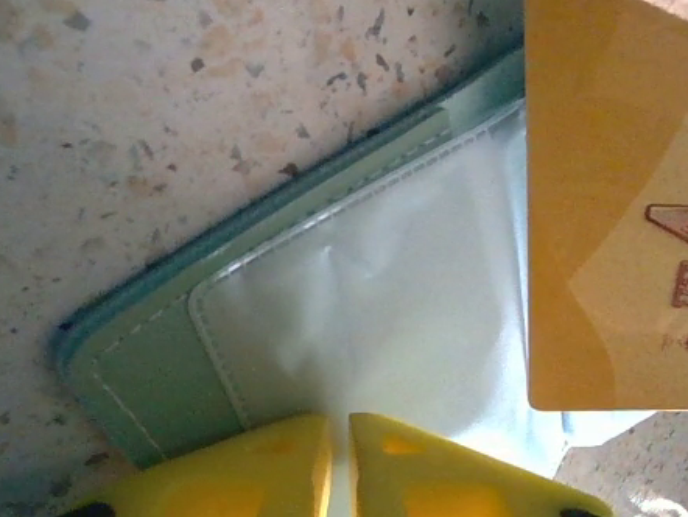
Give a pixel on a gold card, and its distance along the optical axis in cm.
(670, 159), 7.8 centimeters
